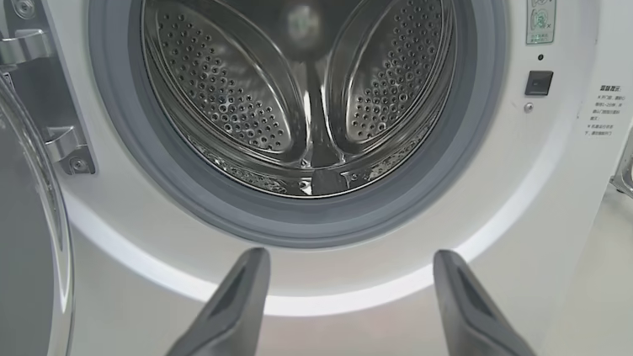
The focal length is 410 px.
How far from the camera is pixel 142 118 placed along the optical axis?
35.3cm

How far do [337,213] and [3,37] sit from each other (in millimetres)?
279

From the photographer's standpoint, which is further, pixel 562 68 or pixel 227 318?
pixel 562 68

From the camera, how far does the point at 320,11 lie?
25.76 inches

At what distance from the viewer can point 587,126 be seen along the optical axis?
13.58 inches

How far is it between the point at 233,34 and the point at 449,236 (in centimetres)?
47.8

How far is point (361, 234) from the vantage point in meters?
0.401

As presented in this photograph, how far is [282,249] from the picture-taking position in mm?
410

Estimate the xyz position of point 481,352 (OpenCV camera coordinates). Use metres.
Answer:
(0.029, 0.031, 0.068)

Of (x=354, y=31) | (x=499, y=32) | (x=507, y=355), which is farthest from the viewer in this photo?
(x=354, y=31)

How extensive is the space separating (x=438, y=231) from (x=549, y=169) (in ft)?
0.392

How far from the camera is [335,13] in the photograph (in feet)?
2.140

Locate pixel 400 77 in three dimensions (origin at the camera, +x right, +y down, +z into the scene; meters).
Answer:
(0.137, -0.161, 0.678)

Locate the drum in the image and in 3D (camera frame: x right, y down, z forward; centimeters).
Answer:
(304, 59), at (-1.7, -18.6, 68.8)

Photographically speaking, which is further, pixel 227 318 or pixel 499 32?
pixel 499 32

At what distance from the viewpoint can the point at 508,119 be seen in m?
0.361

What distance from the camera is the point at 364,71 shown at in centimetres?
68.2

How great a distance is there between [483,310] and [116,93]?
0.338 m
